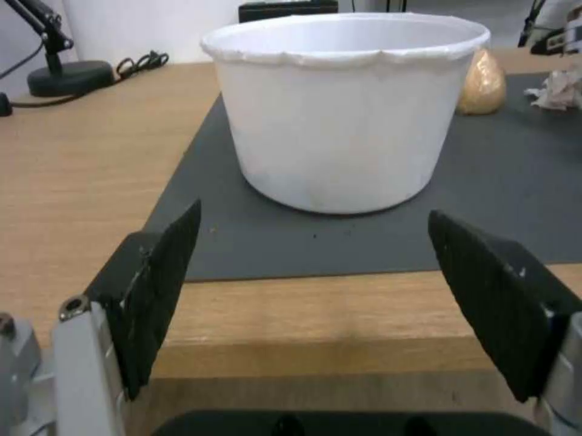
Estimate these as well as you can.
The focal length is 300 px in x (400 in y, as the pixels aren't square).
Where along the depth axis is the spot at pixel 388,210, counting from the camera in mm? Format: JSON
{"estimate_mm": 237}
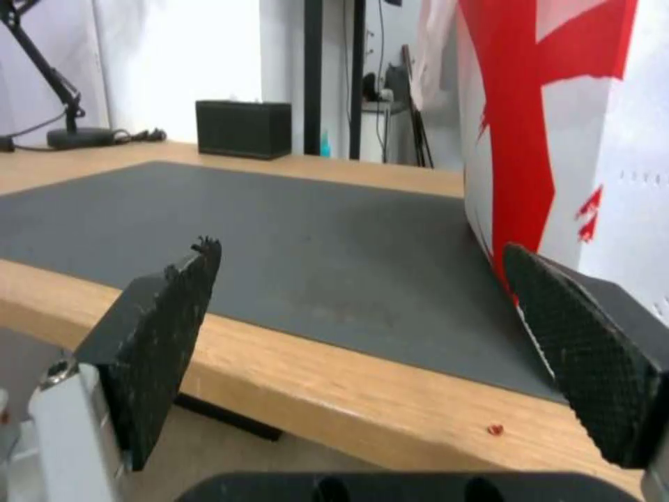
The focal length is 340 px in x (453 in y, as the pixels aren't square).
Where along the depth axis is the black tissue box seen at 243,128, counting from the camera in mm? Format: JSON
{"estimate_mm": 797}
